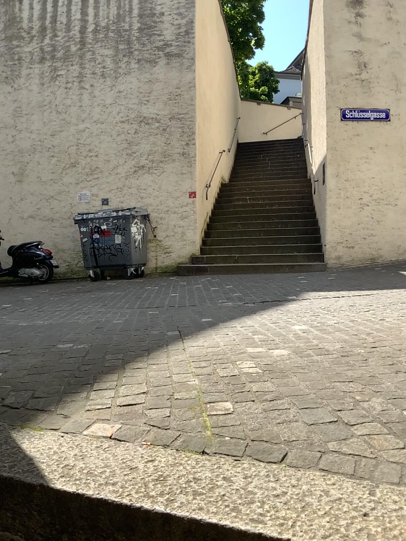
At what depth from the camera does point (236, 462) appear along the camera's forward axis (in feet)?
4.09

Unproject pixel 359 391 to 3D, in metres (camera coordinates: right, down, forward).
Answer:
(0.60, 0.47, 1.73)

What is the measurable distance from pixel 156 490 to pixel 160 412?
50 centimetres

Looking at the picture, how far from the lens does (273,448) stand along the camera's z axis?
1318mm

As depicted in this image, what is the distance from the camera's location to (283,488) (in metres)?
1.11

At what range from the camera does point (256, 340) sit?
2.60 metres

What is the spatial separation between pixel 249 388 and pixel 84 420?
646mm

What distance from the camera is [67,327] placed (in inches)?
128

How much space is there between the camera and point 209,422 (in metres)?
1.51

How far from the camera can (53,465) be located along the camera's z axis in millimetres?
1276

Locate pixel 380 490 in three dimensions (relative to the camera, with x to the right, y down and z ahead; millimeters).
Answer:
(424, 531, 1081)

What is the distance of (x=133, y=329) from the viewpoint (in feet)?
10.2

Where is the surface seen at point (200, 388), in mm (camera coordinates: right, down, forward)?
(-12, 487, 1832)

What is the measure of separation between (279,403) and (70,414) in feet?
2.50

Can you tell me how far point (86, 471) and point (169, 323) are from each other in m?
2.05

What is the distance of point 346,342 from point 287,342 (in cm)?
32

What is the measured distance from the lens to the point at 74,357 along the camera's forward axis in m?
2.39

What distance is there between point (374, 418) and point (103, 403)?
3.20 feet
